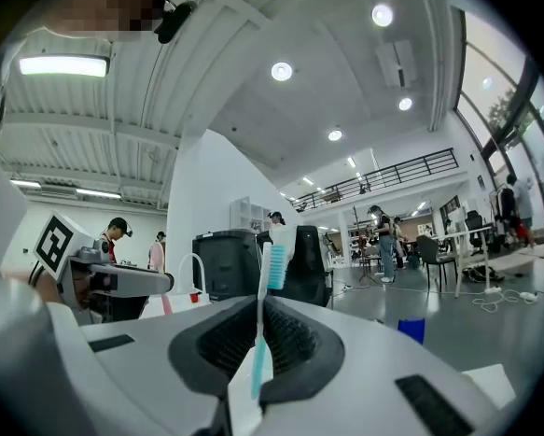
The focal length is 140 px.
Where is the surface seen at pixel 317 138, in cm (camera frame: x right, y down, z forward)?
(179.4, -309.7, 502.9)

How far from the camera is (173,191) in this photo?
4.170 feet

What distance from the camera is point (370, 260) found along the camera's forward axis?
3422 millimetres

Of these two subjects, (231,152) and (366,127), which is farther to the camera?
(366,127)

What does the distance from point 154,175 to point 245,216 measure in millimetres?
2286

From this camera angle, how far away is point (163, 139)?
1573 mm

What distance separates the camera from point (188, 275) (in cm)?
114.6

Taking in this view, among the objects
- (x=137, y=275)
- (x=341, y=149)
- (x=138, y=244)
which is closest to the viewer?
(x=137, y=275)

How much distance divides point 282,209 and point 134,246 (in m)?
4.287

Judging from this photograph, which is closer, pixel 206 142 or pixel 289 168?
pixel 206 142

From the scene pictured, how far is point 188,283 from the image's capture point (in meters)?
1.123

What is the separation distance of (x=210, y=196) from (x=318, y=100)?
4.273m

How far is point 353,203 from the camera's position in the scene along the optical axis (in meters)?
4.781

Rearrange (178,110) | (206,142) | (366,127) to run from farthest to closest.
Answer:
(366,127)
(206,142)
(178,110)

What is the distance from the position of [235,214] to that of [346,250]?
384.3 centimetres

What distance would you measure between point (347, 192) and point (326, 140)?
2.217 m

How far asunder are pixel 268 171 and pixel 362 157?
4.164 metres

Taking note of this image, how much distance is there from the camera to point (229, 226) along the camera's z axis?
2550 mm

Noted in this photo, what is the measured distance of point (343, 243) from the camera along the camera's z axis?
4.507 metres

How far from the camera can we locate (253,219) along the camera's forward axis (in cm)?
262.4

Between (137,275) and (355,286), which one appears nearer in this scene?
(137,275)

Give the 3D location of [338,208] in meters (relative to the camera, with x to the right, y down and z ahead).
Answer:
(2.523, -0.372, 5.127)

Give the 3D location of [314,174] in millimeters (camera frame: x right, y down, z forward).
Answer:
(2023, -2072, 6406)
